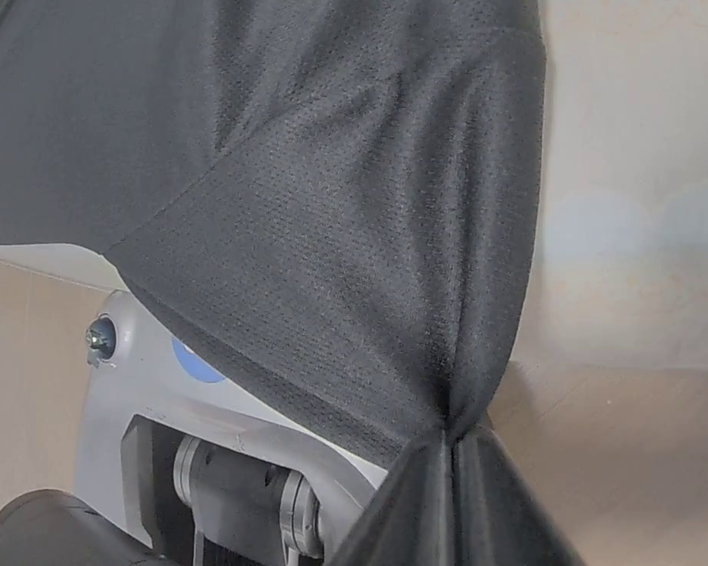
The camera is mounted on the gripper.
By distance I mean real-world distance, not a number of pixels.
Query: How far off is the spot at (x=654, y=292) from the spot at (x=692, y=220)?
Result: 21 mm
Query: Looking at this photo, is the spot at (x=589, y=285) or the spot at (x=99, y=379) farther from where the picture was taken?
Result: the spot at (x=99, y=379)
Query: Tell me the distance from the viewpoint to the spot at (x=694, y=287).
Result: 76 mm
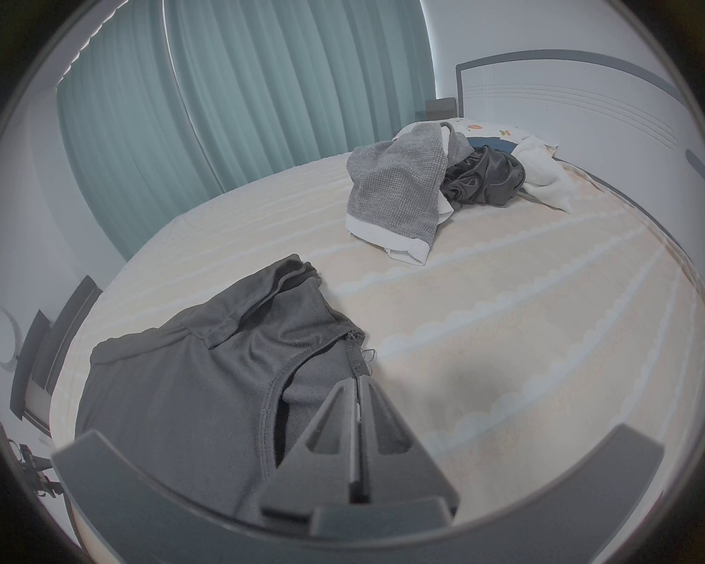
Query: How far off is the spot at (x=344, y=213) from the spot at (x=216, y=275)?
Result: 244 mm
Query: Looking at this photo, is the spot at (x=502, y=313) or the spot at (x=331, y=148) farther from where the picture was taken?
Result: the spot at (x=331, y=148)
Query: Tell me the distance from the viewpoint to the spot at (x=333, y=344).
Result: 137 mm
